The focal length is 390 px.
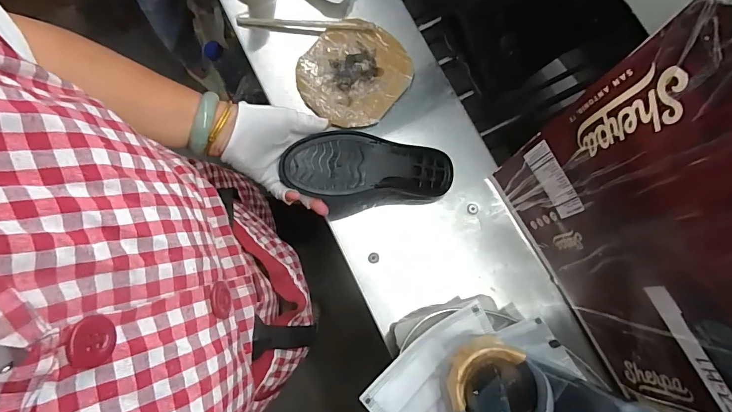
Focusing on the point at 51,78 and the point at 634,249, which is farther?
the point at 634,249

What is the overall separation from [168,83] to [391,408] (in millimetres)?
414

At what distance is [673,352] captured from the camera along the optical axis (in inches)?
14.42

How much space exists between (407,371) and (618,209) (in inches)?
10.68

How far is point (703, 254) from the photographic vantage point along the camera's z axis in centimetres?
29.4

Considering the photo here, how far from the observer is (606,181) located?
0.350 meters

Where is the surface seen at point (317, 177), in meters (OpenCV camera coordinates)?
(-0.057, -0.033, 0.455)

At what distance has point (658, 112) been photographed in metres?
0.289

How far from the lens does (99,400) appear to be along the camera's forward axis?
18.2cm

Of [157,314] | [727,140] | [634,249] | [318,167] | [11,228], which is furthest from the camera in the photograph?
[318,167]

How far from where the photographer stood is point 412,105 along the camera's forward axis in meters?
0.583

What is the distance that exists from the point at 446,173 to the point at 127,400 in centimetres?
41.1

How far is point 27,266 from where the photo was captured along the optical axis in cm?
16.0

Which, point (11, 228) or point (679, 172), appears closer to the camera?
point (11, 228)

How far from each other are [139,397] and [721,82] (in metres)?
0.376

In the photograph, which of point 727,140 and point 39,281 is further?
point 727,140

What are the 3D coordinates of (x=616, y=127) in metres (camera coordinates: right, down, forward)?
(0.198, -0.063, 0.320)

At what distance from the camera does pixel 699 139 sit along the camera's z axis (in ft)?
0.887

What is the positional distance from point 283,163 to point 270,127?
43 mm

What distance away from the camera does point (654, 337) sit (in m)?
0.380

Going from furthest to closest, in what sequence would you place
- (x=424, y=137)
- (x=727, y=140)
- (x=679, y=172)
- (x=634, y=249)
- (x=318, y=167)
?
(x=424, y=137) → (x=318, y=167) → (x=634, y=249) → (x=679, y=172) → (x=727, y=140)

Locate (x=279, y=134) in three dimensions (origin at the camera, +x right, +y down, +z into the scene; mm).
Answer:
(-96, -78, 426)

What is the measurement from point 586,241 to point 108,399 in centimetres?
41.9
